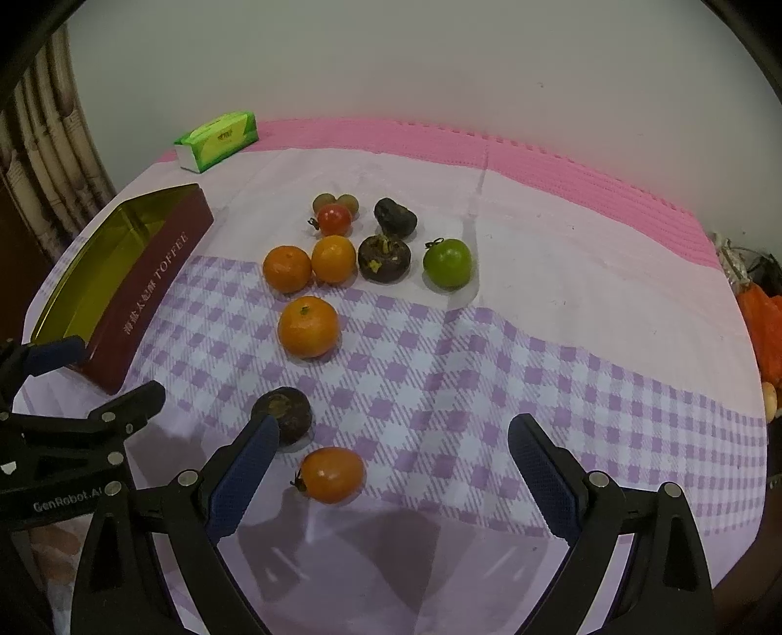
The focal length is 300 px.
Please report the distance between the lens and the green fruit near (446, 259). Round it. Tell me briefly.
Answer:
Roughly 21 cm from the viewpoint.
How wide must the gripper open to fit around the green fruit near (446, 259)? Round it. Tell me briefly.
Answer:
4 cm or so.
